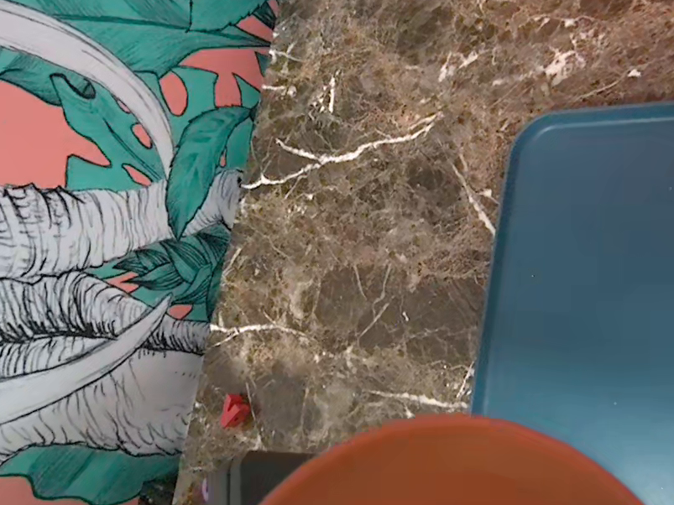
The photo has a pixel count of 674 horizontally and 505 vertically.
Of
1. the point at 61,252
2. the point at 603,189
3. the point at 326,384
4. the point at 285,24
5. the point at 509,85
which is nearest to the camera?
the point at 603,189

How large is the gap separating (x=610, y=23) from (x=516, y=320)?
8.93 inches

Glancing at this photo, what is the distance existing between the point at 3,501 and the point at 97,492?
87 millimetres

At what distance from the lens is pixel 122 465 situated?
68.0cm

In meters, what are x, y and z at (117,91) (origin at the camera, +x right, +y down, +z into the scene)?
(-0.230, -0.163, 0.651)

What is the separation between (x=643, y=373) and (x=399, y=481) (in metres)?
0.331

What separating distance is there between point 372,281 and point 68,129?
0.346 meters

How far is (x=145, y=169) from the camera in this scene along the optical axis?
0.677m

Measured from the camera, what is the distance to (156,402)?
703 mm

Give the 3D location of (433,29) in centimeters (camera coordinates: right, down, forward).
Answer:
(9.6, -20.1, 53.3)

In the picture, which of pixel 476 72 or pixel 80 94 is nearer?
pixel 476 72

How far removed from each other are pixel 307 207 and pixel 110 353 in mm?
262

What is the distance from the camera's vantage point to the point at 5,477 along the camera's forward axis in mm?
606

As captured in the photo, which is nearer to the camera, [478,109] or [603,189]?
[603,189]

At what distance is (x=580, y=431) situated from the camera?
0.370 m

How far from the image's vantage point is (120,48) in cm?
65.0

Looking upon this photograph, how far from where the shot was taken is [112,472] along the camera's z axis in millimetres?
673

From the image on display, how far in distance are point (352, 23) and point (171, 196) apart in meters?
0.281

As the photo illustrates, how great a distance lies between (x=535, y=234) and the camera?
1.370 feet

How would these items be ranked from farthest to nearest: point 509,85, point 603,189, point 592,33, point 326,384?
1. point 326,384
2. point 509,85
3. point 592,33
4. point 603,189

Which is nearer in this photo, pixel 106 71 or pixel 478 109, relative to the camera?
pixel 478 109

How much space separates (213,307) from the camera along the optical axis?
0.749m

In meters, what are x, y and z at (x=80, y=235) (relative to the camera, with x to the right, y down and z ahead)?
(-0.258, -0.018, 0.636)
